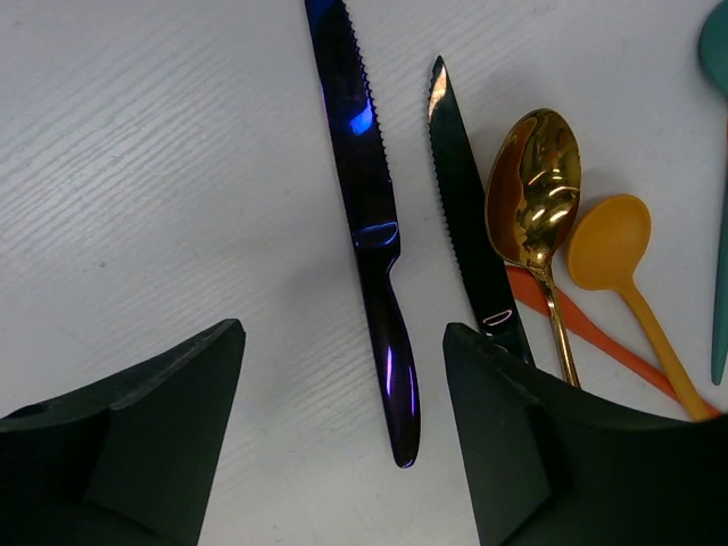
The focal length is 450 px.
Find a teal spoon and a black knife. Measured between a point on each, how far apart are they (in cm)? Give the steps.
Teal spoon: at (709, 57), depth ≈ 17.3 cm
Black knife: at (360, 158), depth ≈ 16.8 cm
Offset across the image ≈ 14.3 cm
Depth offset = 17.3 − 16.8 = 0.5 cm
Total distance = √(offset across the image² + depth offset²) = √(14.3² + 0.5²) = 14.3 cm
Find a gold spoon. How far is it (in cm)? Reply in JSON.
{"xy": [535, 184], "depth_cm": 15.5}
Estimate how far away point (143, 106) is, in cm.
15.6
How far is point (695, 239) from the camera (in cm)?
20.0
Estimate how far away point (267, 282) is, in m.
0.179
